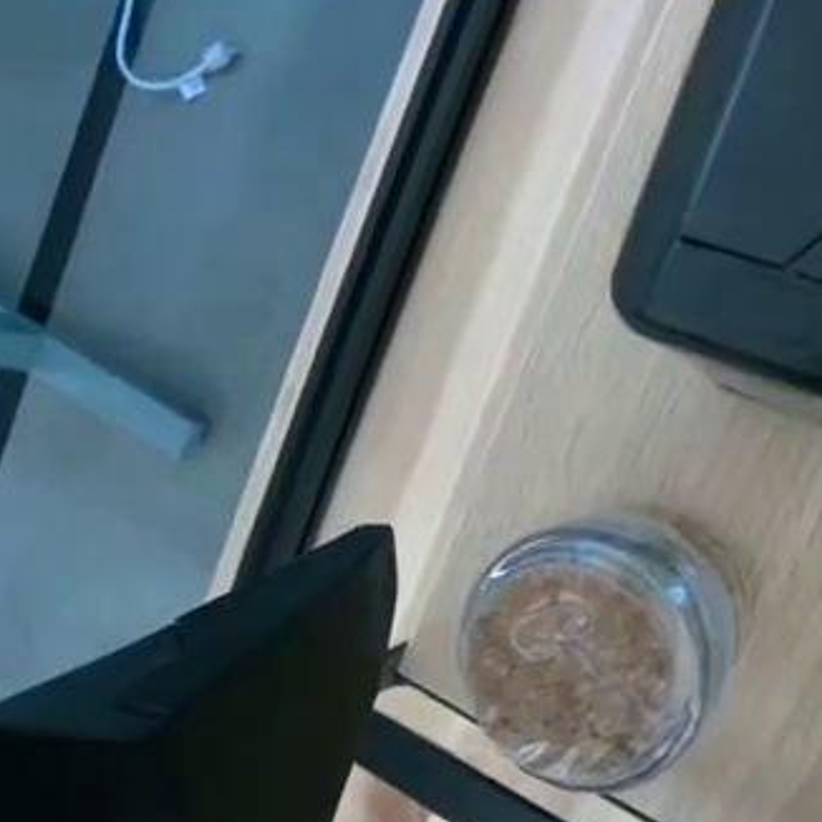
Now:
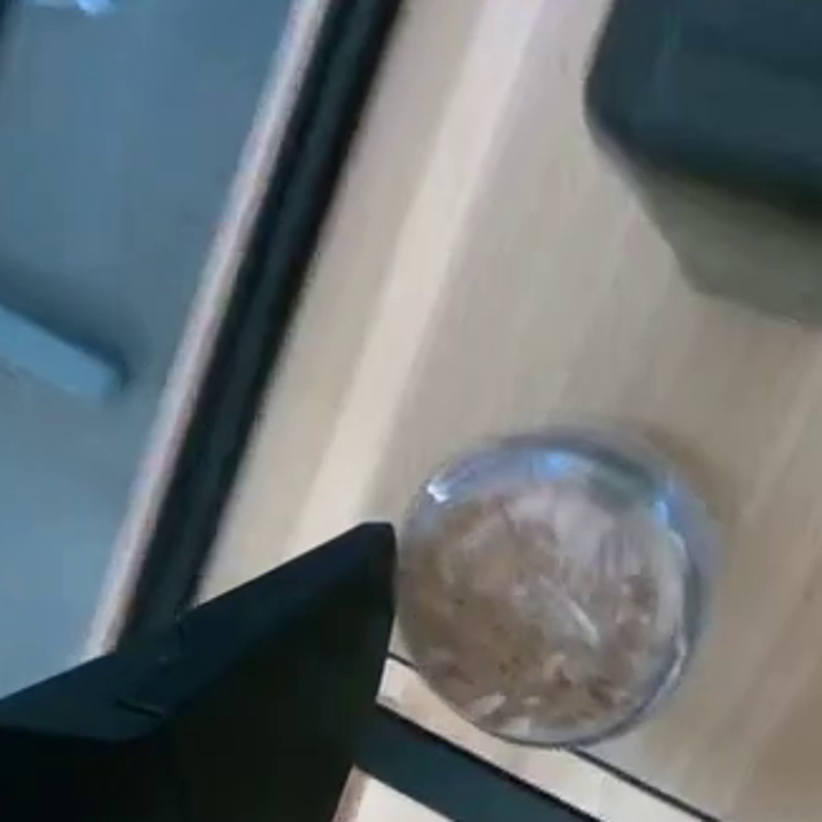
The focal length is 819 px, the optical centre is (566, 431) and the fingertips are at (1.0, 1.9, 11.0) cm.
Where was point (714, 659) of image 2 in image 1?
[740, 721]
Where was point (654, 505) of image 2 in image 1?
[675, 589]
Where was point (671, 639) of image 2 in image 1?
[687, 702]
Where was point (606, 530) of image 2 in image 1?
[633, 610]
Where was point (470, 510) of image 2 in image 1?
[524, 590]
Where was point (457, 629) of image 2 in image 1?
[510, 688]
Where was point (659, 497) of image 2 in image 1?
[679, 583]
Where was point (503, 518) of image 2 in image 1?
[550, 597]
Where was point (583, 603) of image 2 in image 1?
[612, 671]
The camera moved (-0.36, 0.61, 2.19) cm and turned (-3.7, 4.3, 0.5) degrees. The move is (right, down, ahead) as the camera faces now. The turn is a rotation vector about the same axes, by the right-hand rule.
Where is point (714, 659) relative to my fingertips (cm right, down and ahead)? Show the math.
Match in image 1: (740, 721)
Lens distortion: small
Without the rotation = (740, 721) rotated by (3.7, -4.3, -0.5) degrees = (676, 658)
Shift in x = 676 - 714 = -38 px
Pixels from centre = 676 - 566 = 110 px
Depth = (focal length * move right - pixels from centre * move ahead) / shift = (819 * (-0.36) - 110 * 2.19) / (-38) = (-294.84 - 240.9) / (-38) = -535.74 / (-38) = 14.1 cm
Right of the camera = (x - centre x) * depth / focal length = (714 - 566) * 14.1 / 819 = 2.5 cm
Down from the camera = (y - centre y) * depth / focal length = (659 - 431) * 14.1 / 819 = 3.9 cm
Offset = (right, down, depth) - fingertips = (2.5, 3.9, 14.1) - (1.0, 1.9, 11.0) = (1.5, 2.0, 3.1) cm
Is that point where the fingertips would close? no
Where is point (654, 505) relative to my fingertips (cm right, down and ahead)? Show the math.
Match in image 1: (675, 589)
Lens distortion: small
Without the rotation = (675, 589) rotated by (3.7, -4.3, -0.5) degrees = (613, 533)
Shift in x = 613 - 654 = -41 px
Pixels from centre = 613 - 566 = 47 px
Depth = (focal length * move right - pixels from centre * move ahead) / shift = (819 * (-0.36) - 47 * 2.19) / (-41) = (-294.84 - 102.93) / (-41) = -397.77 / (-41) = 9.7 cm
Right of the camera = (x - centre x) * depth / focal length = (654 - 566) * 9.7 / 819 = 1.0 cm
Down from the camera = (y - centre y) * depth / focal length = (505 - 431) * 9.7 / 819 = 0.9 cm
Offset = (right, down, depth) - fingertips = (1.0, 0.9, 9.7) - (1.0, 1.9, 11.0) = (0.0, -1.0, -1.3) cm
Is that point where the fingertips would close? maybe
